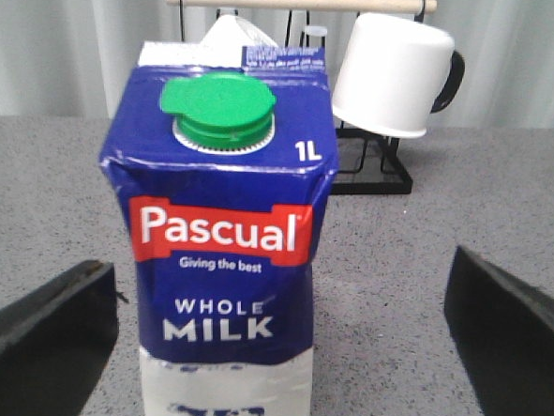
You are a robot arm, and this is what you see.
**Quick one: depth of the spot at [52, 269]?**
Approximately 36.2 cm.

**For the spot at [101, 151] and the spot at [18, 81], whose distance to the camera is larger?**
The spot at [18, 81].

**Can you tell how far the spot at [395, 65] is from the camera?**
Approximately 36.5 cm.

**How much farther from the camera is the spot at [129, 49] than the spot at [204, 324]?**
Approximately 40.0 cm.

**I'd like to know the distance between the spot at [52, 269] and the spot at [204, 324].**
Approximately 25.3 cm.

